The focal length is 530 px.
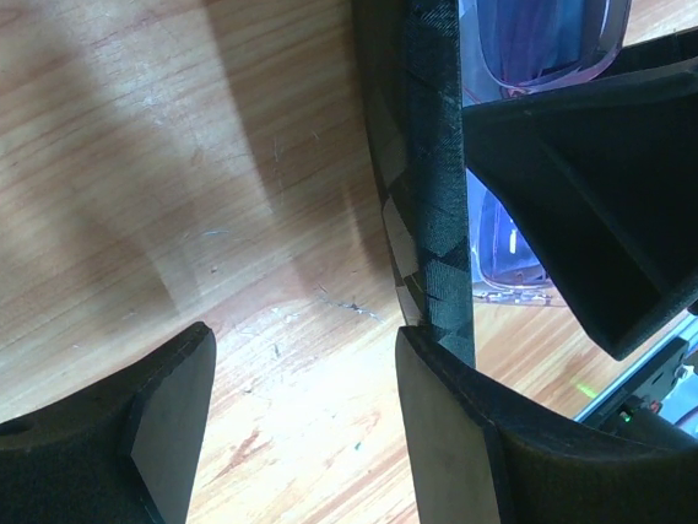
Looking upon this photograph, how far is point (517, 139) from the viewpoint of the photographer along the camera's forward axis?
0.141 m

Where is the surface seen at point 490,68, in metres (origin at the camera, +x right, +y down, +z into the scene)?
(0.040, -0.055, 0.155)

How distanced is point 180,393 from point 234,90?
0.252 feet

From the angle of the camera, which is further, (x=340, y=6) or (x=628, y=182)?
(x=340, y=6)

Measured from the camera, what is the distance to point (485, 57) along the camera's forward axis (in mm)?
153

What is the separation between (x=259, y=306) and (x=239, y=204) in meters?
0.038

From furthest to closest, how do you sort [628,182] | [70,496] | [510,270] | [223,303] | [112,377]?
[510,270] → [223,303] → [628,182] → [112,377] → [70,496]

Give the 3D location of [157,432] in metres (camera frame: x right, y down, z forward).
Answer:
(-0.034, 0.030, 0.092)

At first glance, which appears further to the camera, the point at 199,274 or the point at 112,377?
the point at 199,274

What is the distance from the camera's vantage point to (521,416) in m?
0.085

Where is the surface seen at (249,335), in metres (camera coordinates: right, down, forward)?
(-0.034, 0.025, 0.176)

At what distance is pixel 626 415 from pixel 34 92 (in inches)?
18.35

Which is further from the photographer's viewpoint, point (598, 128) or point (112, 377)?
point (598, 128)

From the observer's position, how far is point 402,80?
11.7 centimetres

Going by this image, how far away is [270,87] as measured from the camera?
14.1cm

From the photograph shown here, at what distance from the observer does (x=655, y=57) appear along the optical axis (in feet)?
0.481

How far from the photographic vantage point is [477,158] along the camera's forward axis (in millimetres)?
155

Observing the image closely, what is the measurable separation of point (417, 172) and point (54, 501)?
0.095 metres

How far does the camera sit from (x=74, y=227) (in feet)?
0.408

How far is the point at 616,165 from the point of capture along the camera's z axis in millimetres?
122

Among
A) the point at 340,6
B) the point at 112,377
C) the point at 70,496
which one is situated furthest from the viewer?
the point at 340,6

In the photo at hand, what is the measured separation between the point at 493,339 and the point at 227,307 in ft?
0.533

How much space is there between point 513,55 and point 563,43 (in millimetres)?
14
